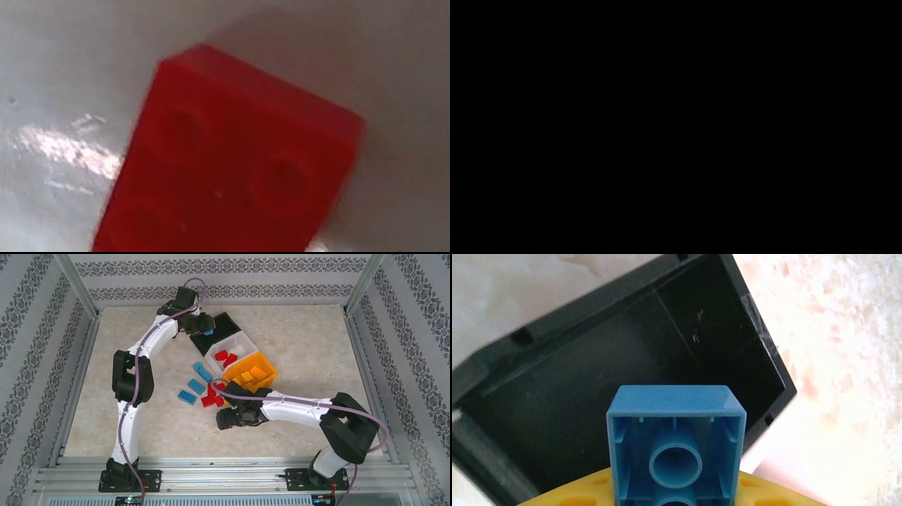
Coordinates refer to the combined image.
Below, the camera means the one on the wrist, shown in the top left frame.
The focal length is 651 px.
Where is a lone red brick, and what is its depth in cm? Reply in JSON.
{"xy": [226, 172], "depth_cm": 9.5}
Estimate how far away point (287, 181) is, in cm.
9.4
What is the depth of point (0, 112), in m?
0.12
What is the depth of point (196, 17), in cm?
11.2
